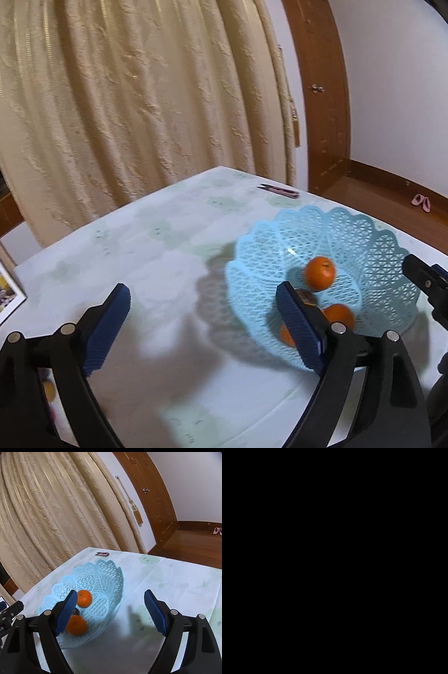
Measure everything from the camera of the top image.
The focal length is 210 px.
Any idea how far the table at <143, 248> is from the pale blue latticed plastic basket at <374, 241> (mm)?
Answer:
A string stretched from the table at <143, 248> to the pale blue latticed plastic basket at <374, 241> would measure 357 millimeters.
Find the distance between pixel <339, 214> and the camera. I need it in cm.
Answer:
The camera sees pixel <339, 214> at a depth of 26 centimeters.
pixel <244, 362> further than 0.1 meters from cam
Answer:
Yes.
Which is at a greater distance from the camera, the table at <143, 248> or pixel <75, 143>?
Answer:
Comparing how far the table at <143, 248> and pixel <75, 143> are from the camera, the farther is pixel <75, 143>.
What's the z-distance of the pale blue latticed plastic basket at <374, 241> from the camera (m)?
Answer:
Relative to the camera, the pale blue latticed plastic basket at <374, 241> sits at a depth of 0.22 meters.
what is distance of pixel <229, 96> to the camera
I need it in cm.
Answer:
Pixel <229, 96> has a depth from the camera of 73 centimeters.
